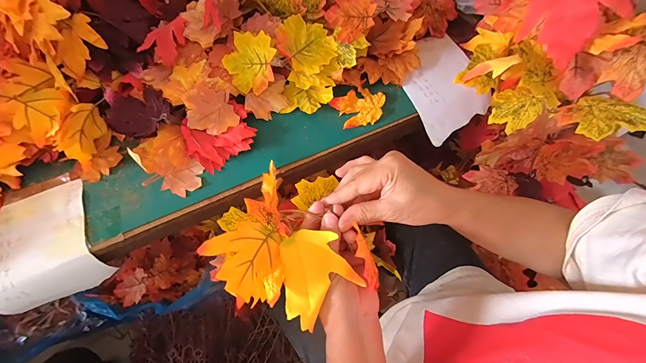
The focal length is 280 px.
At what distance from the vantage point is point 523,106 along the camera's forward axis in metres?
0.42

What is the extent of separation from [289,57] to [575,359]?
0.47 m

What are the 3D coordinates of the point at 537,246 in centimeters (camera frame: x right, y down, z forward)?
(23.1, 7.0, 30.5)

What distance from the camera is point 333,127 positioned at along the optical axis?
45.4 centimetres

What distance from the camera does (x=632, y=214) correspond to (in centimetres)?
26.0

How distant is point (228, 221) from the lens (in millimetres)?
270

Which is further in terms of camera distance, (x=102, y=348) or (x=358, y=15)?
(x=102, y=348)

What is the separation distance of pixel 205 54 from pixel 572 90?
0.54 meters

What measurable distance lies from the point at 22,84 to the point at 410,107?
571 mm

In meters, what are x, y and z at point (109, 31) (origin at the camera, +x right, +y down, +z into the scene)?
(-0.331, -0.233, 0.438)

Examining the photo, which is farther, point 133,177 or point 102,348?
point 102,348

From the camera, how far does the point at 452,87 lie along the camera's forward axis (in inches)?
18.80

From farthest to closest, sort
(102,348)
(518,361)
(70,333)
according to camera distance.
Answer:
(102,348) → (70,333) → (518,361)

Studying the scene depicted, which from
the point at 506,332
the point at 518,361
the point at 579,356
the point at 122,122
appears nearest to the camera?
the point at 579,356

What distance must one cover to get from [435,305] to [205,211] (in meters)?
0.34

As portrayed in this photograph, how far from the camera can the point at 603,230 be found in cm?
26.7

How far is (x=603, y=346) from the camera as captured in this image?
0.652 feet

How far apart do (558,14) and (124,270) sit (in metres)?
1.01

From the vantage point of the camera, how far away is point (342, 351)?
0.870ft

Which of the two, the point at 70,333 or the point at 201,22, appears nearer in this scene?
the point at 201,22

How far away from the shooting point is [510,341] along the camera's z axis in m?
0.25

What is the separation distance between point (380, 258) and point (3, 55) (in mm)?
700

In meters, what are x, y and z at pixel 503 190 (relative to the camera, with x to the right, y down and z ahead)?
(0.279, 0.015, 0.439)
